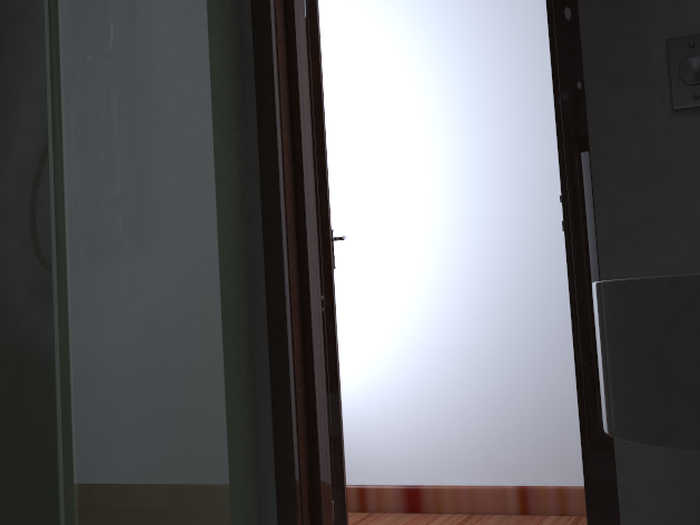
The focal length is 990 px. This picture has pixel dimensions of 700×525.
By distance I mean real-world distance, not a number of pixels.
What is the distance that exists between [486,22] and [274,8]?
160cm

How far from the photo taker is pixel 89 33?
207cm

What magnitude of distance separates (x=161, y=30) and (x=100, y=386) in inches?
33.0

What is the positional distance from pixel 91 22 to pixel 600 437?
4.69 ft

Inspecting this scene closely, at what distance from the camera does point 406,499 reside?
161 inches

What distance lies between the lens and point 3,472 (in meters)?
1.96

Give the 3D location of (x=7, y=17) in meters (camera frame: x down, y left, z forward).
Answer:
(-0.49, 0.68, 1.99)

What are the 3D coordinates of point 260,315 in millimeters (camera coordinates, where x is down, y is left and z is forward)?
(136, 230, 2590)

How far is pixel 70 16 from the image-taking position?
202 centimetres

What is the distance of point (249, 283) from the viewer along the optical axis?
259 centimetres

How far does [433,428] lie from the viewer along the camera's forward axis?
4.06m

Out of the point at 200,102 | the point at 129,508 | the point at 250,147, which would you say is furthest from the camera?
the point at 250,147

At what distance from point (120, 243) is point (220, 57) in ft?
2.16

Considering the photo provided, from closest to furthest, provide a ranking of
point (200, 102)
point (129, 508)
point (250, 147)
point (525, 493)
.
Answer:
point (129, 508) < point (200, 102) < point (250, 147) < point (525, 493)

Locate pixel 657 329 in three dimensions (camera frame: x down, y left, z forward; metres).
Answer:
(0.07, -0.30, 0.95)

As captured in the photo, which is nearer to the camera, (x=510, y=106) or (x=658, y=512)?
(x=658, y=512)

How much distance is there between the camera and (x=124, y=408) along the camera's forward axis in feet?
6.87

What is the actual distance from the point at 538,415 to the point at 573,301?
165 cm

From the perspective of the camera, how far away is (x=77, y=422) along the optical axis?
1.96 m

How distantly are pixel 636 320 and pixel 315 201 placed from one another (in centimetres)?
176

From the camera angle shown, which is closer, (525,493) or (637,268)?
(637,268)

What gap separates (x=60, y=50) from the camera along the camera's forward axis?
1.94 m

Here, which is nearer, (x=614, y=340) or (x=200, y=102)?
(x=614, y=340)
